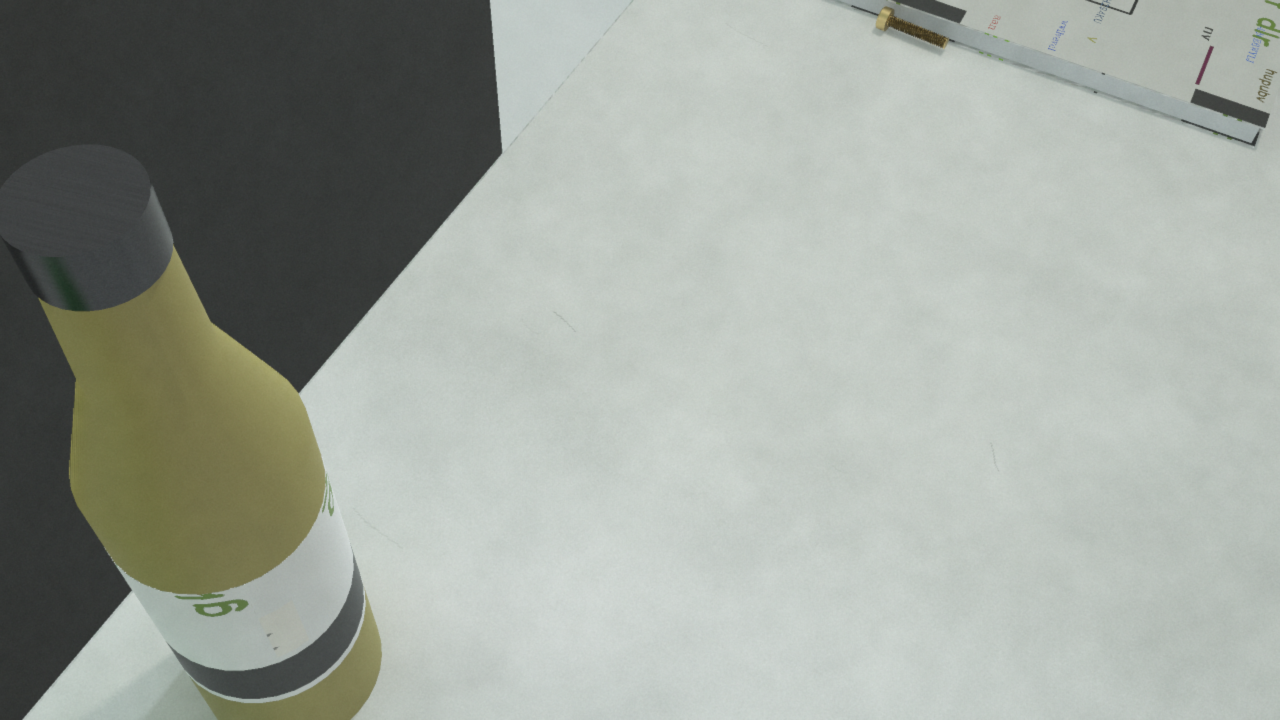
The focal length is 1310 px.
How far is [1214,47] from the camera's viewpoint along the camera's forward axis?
0.624 meters

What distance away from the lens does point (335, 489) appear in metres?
0.486

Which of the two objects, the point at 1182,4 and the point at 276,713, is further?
the point at 1182,4

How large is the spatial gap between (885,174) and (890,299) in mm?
72

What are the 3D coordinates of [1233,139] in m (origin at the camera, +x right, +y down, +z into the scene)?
(0.274, -0.102, 0.605)

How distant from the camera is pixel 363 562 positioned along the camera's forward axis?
468 millimetres

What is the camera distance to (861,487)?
1.615ft

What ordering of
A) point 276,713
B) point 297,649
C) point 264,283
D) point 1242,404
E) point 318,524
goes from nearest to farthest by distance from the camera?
point 318,524, point 297,649, point 276,713, point 1242,404, point 264,283

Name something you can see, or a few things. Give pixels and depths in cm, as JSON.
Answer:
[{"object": "bottle", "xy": [191, 452], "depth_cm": 30.2}]

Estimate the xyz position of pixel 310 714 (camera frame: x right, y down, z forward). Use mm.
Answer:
(-104, 112, 413)

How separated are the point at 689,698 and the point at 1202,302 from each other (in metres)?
0.280

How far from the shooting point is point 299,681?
15.46 inches

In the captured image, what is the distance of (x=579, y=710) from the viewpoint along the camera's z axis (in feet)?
1.440

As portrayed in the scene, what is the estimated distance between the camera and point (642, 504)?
0.485m

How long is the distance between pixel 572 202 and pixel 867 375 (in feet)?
0.493

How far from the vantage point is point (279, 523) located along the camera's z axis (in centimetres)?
32.9

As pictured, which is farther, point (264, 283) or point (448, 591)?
point (264, 283)

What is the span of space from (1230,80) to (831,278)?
225 mm
